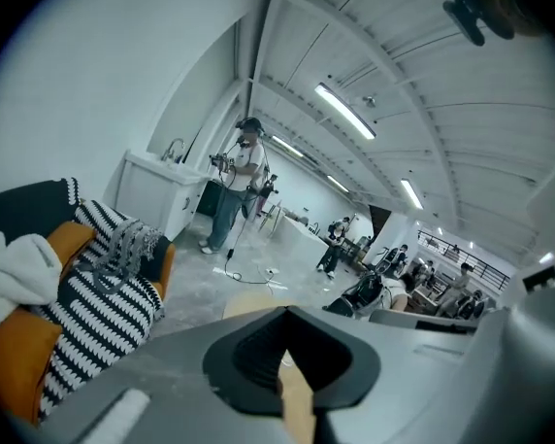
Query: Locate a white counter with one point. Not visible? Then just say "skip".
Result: (159, 188)
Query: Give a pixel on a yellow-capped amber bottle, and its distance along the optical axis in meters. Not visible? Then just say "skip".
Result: skip
